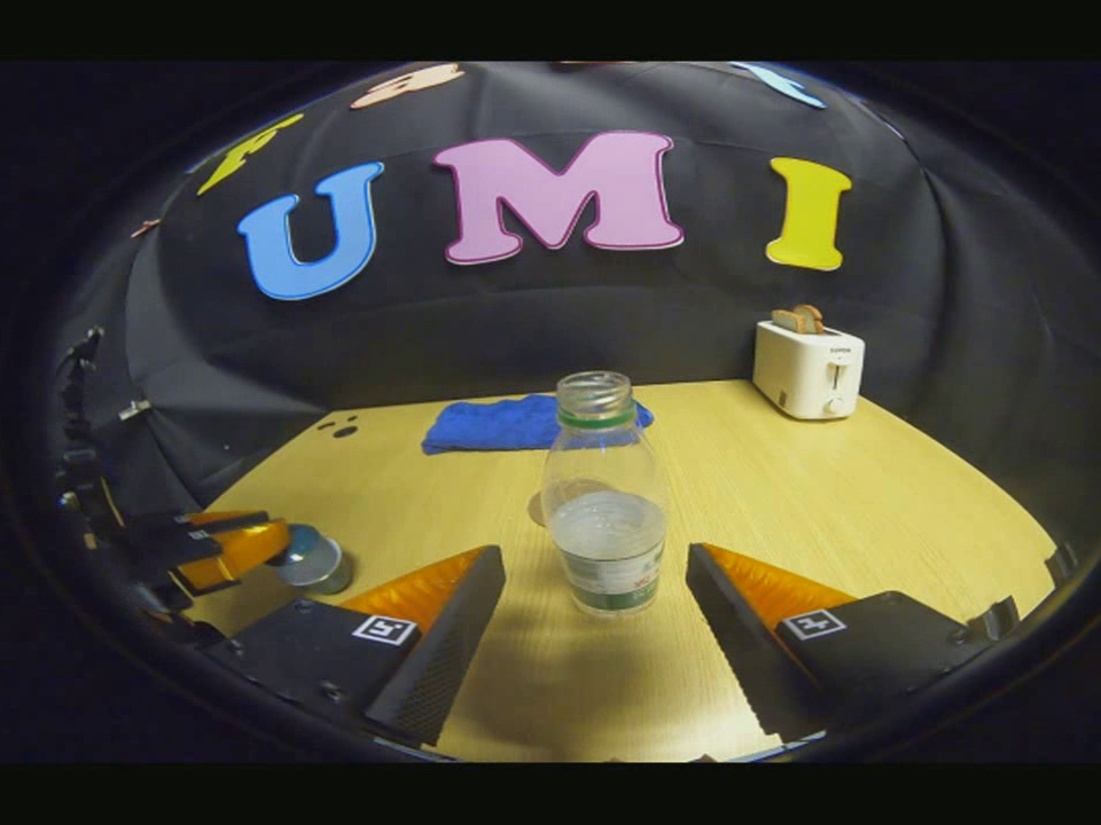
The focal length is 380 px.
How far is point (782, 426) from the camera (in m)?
0.548
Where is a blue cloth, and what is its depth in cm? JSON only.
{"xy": [504, 425], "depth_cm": 58.1}
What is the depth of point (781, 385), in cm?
58.3
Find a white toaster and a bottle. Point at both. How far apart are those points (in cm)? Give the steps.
White toaster: pixel (810, 362), depth ≈ 50.3 cm
Bottle: pixel (606, 496), depth ≈ 18.0 cm
Offset in the image plane ≈ 39.3 cm
Depth offset = 50.3 - 18.0 = 32.3 cm
Straight-line distance = sqrt(offset in the image plane^2 + depth offset^2) = sqrt(39.3^2 + 32.3^2) = 50.9 cm
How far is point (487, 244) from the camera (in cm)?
55.1
